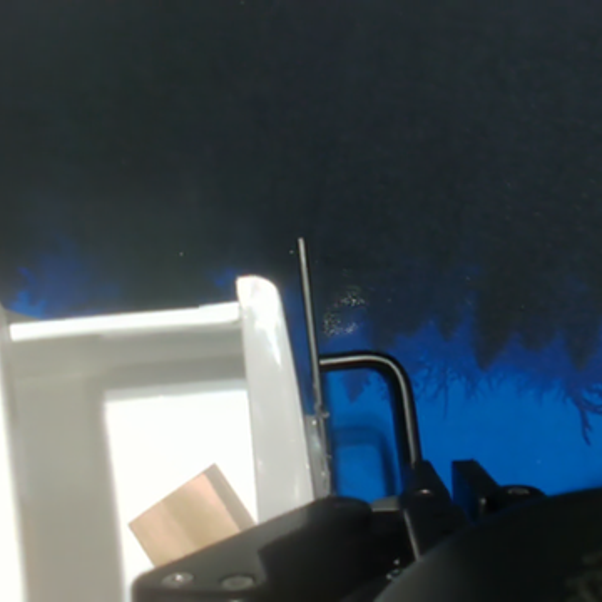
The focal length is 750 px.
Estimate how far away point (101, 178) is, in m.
0.400
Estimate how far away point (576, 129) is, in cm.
39.8
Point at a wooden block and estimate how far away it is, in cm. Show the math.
Pixel: (199, 515)
Edges: (147, 552), (234, 493)
Apparent size = sqrt((234 - 147)**2 + (552 - 493)**2) = 105 px
Physical size ~ 3.3 cm
Depth = focal length * physical size / apparent size = 750 * 3.3 / 105 = 23.6 cm
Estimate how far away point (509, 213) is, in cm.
39.2
